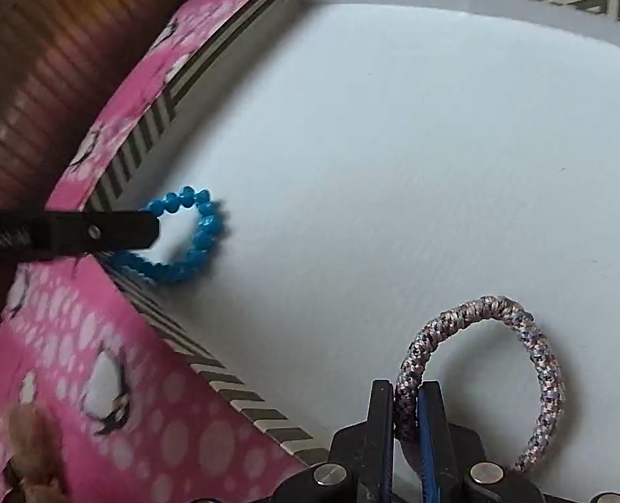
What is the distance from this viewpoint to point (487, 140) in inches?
5.97

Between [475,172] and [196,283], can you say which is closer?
[475,172]

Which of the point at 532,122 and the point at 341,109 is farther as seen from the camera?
the point at 341,109

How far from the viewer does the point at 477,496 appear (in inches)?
2.44

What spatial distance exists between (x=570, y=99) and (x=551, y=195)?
0.053 metres

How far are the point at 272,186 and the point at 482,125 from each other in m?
0.100

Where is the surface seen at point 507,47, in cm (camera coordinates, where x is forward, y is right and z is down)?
(17.0, 9.3, -10.7)

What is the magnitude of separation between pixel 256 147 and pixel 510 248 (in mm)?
141

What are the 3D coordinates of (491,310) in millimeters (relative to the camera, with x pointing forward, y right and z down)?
(110, 53, 17)

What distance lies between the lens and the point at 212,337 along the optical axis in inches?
6.75

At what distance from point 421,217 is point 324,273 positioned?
43 mm

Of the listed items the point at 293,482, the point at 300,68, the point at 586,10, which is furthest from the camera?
the point at 300,68

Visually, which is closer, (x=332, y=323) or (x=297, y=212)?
(x=332, y=323)

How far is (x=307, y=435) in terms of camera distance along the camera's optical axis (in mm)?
132

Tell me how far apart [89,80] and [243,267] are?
0.452 m

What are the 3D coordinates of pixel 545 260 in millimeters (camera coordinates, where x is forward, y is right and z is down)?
(121, 79, 2)

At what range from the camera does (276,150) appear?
20.5cm

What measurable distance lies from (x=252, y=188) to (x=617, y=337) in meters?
0.170

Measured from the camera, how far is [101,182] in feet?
0.737

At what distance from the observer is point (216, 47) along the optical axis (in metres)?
0.245

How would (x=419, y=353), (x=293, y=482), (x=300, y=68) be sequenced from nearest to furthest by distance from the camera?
1. (x=293, y=482)
2. (x=419, y=353)
3. (x=300, y=68)

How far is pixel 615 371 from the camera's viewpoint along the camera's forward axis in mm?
95

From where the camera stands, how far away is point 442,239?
0.466 ft
